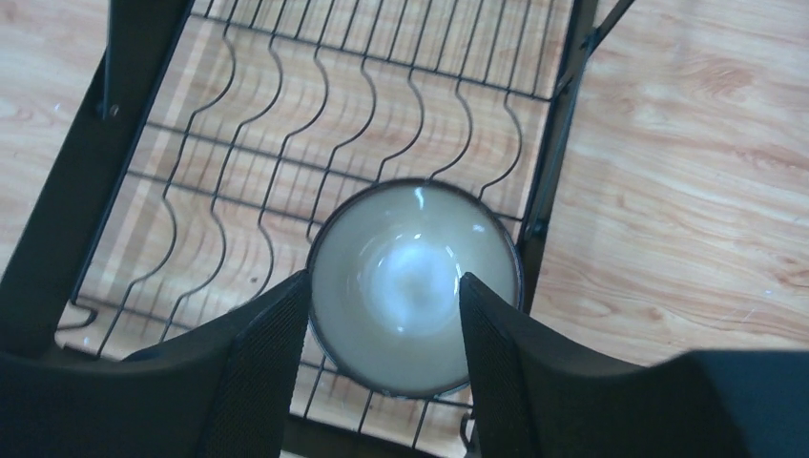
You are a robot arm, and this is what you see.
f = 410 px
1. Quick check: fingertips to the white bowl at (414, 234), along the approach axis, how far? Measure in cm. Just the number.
6.1
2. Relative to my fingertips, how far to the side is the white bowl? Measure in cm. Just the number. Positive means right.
1.3
